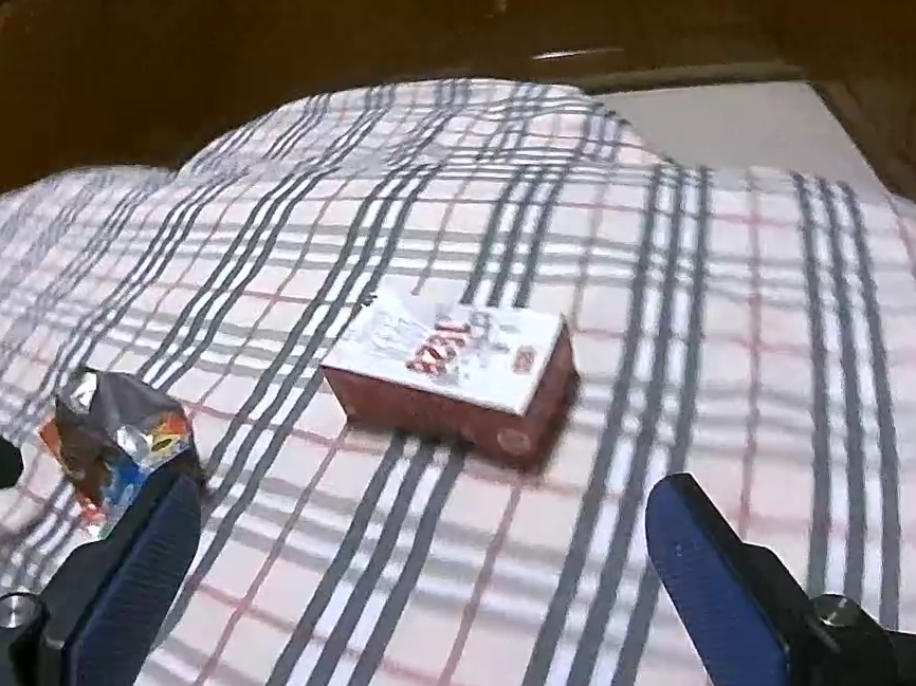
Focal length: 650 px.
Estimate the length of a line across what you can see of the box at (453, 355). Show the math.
Physical size ≈ 5.1 cm
Edges: (431, 435), (468, 305)
Size in the image = √((468 - 431)² + (435 - 305)²) = 135 px
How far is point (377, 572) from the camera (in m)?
0.207
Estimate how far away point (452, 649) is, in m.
0.180
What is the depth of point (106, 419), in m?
0.244
